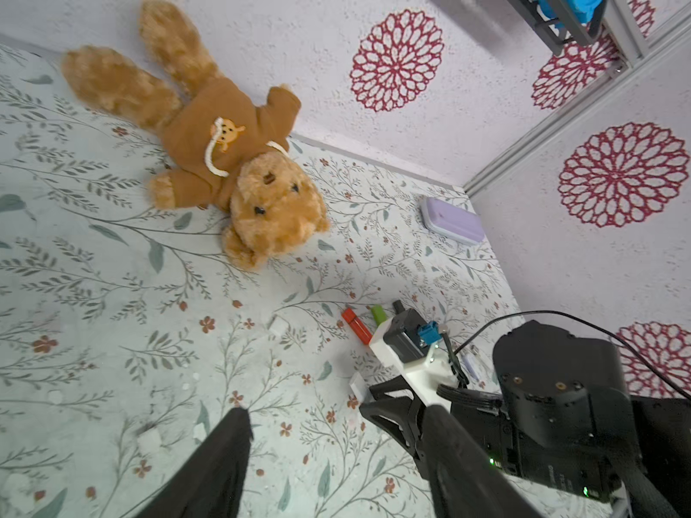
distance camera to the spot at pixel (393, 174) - 653 millimetres
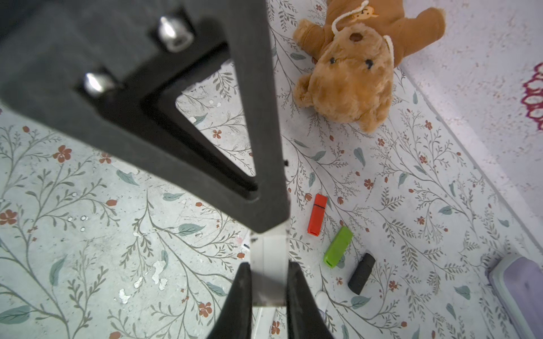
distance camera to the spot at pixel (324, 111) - 286 millimetres
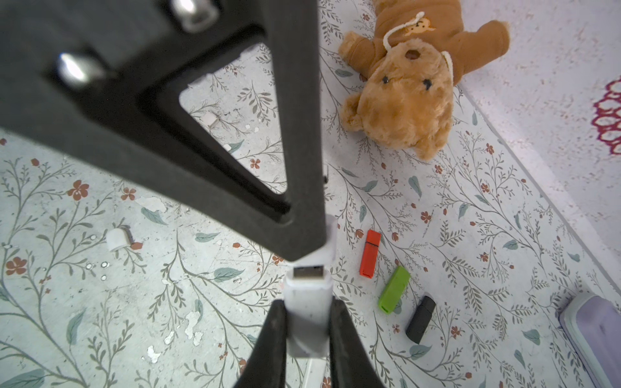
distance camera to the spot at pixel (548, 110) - 367 millimetres
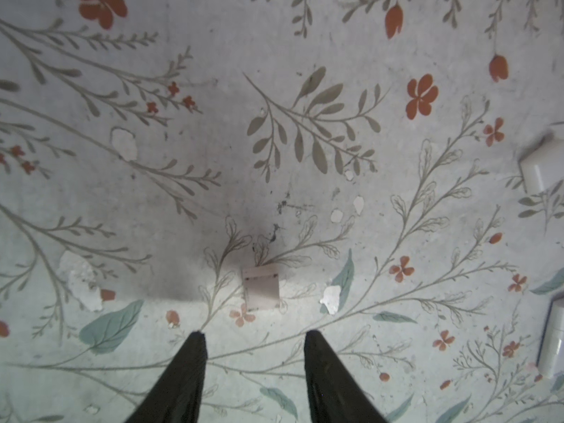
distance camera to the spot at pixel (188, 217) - 97 millimetres
